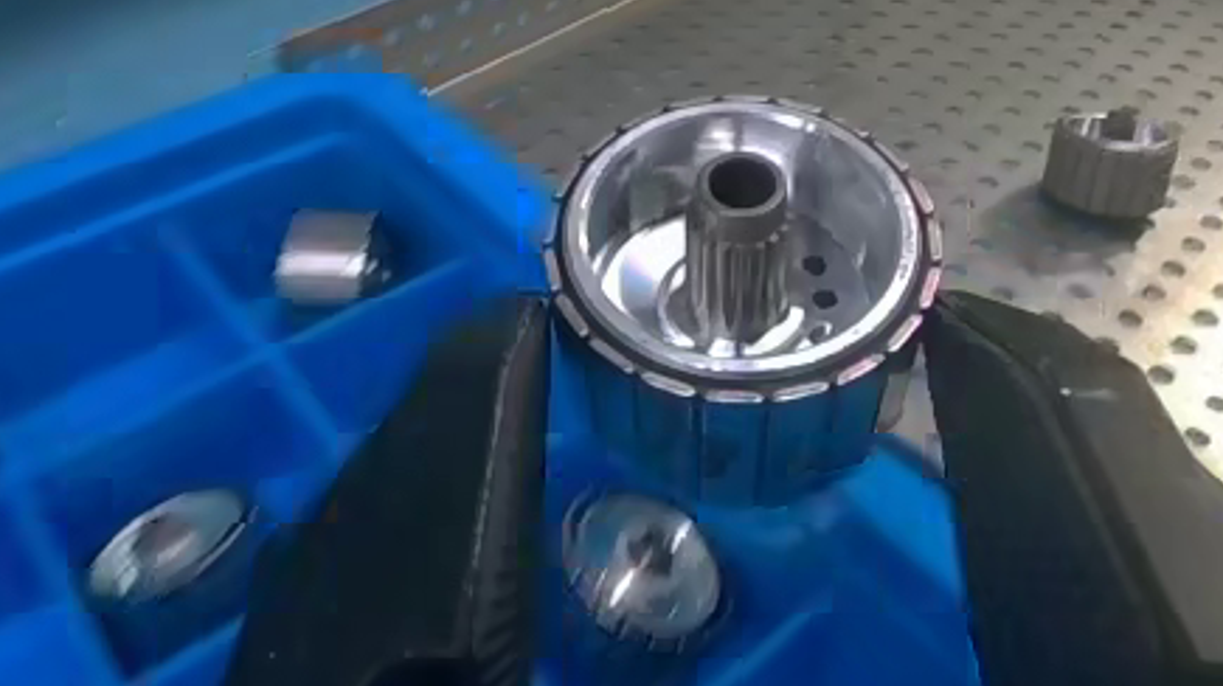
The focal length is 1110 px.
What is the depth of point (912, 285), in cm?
10.2
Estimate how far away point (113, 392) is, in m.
0.250
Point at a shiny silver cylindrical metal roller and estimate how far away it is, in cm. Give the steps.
Location: (1109, 164)
Endpoints: (1051, 149), (1172, 175)
Size in pixels = sqrt((1172 - 1051)^2 + (175 - 149)^2) = 124 px
Real size: about 3.5 cm
Distance from the camera = focal length * real size / size in pixels = 1110 * 3.5 / 124 = 31.3 cm
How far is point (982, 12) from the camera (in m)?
0.444
